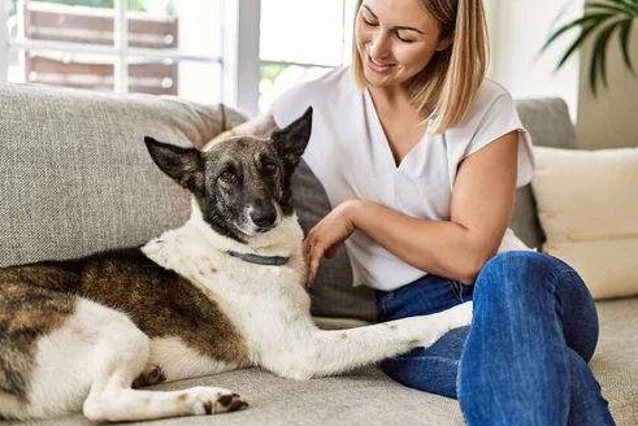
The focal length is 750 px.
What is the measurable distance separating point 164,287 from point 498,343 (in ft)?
2.36

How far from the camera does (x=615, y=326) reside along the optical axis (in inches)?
82.9

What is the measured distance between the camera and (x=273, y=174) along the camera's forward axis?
172 centimetres

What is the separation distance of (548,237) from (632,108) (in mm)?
1249

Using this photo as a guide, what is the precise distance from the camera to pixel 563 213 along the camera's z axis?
249cm

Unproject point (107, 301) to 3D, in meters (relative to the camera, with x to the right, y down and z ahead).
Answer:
(-0.44, 0.18, 1.55)

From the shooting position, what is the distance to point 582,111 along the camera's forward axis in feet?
10.6

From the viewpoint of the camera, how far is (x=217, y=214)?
1.70 m

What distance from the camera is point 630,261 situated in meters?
2.46

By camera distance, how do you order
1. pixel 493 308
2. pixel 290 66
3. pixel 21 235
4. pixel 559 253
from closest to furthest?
pixel 493 308
pixel 21 235
pixel 559 253
pixel 290 66

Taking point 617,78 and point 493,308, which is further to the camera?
point 617,78

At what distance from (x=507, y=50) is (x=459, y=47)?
179 cm

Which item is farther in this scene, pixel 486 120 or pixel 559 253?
pixel 559 253

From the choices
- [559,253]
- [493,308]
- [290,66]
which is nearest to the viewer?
[493,308]

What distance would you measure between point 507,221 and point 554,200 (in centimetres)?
78

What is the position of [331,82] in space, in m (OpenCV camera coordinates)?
(0.04, -0.36, 2.04)

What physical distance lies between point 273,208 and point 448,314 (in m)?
0.45

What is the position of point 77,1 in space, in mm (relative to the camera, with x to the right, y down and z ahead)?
(-820, -717, 2560)

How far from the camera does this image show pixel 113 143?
6.20 ft

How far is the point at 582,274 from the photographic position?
242cm

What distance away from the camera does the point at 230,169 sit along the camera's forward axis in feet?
5.49

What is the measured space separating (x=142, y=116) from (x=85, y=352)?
81 cm

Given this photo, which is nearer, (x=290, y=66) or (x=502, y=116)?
(x=502, y=116)
